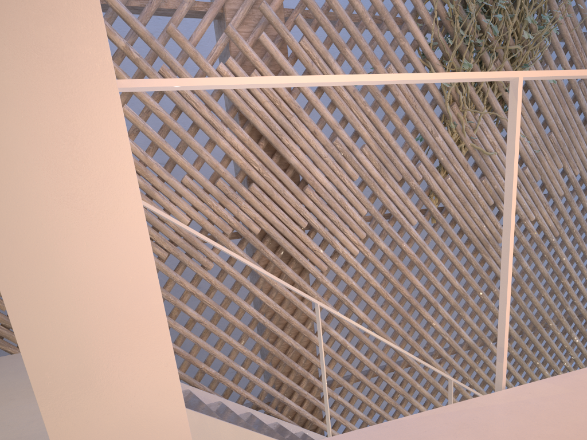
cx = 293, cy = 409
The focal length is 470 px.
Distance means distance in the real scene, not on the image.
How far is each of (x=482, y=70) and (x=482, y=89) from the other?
0.25 ft

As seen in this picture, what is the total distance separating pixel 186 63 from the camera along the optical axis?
2970 millimetres

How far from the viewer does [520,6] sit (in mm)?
2192

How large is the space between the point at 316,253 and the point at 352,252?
192 millimetres

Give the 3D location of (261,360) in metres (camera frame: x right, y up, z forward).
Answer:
(-0.14, 0.22, 2.11)

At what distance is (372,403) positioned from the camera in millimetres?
2474

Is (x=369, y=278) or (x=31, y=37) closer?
(x=31, y=37)

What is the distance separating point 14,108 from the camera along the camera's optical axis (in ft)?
1.36

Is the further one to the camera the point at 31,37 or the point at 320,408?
the point at 320,408

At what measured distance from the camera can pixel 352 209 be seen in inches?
82.8

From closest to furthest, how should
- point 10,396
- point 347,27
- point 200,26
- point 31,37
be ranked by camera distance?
point 31,37 → point 10,396 → point 200,26 → point 347,27

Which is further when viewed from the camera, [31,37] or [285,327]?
[285,327]

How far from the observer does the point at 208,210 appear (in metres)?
1.82

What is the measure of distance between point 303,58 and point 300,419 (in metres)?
1.53

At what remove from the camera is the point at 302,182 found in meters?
2.03

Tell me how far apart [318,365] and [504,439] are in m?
1.61

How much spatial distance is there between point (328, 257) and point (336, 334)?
0.36 metres

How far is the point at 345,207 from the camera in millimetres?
2090

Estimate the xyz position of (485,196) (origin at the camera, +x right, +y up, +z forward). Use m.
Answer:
(0.99, 1.10, 2.43)

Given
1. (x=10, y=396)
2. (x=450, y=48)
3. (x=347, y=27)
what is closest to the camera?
(x=10, y=396)

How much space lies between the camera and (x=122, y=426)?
1.76ft

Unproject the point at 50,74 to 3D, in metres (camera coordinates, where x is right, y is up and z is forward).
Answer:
(-0.21, 0.30, 0.42)

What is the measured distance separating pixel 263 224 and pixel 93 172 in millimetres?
1582
